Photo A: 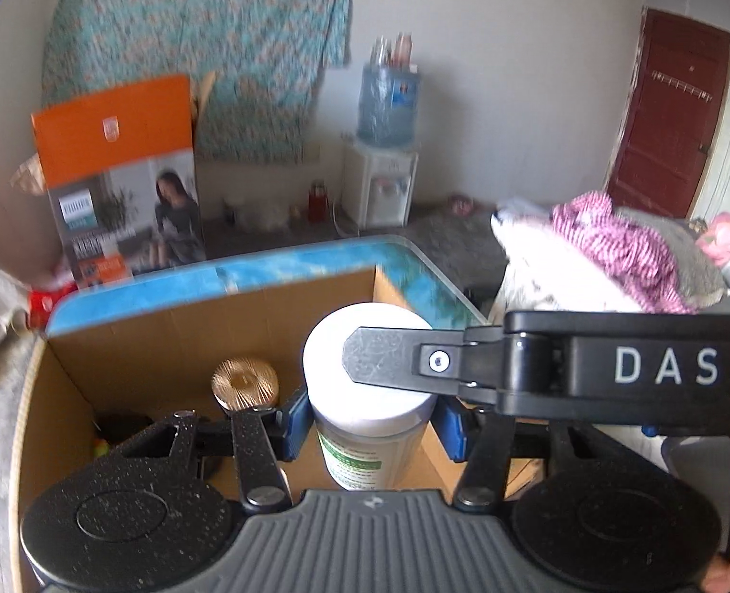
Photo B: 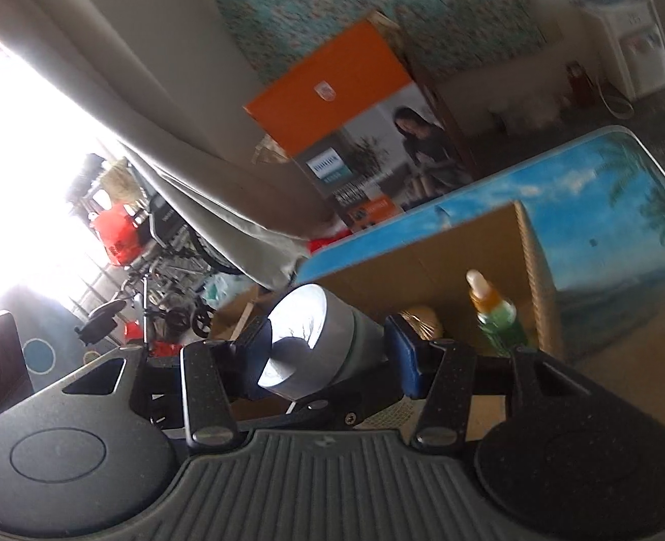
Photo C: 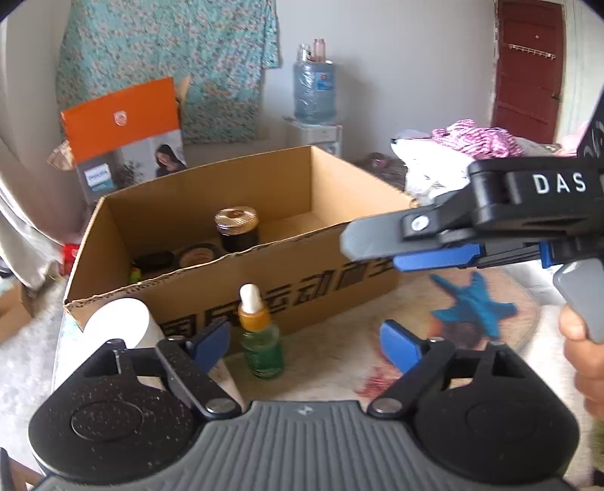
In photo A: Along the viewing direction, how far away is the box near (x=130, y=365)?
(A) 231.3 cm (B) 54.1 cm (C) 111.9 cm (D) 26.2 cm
D
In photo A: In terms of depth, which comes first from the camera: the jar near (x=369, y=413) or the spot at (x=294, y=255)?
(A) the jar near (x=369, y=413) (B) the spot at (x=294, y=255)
A
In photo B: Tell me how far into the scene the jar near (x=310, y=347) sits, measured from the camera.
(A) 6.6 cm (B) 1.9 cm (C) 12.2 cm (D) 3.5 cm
C
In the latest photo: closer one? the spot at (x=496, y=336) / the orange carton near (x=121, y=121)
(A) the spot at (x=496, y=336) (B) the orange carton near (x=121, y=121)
A
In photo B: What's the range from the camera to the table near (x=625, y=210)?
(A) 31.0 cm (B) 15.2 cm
A
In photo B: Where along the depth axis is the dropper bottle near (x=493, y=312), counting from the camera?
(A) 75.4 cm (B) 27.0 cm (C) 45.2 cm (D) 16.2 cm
B
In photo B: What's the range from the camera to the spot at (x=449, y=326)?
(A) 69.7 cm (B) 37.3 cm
B
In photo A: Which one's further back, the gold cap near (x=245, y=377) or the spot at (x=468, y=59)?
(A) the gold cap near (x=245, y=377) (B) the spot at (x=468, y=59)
B
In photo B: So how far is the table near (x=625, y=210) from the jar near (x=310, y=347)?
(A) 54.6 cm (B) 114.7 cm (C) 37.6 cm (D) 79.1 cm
C
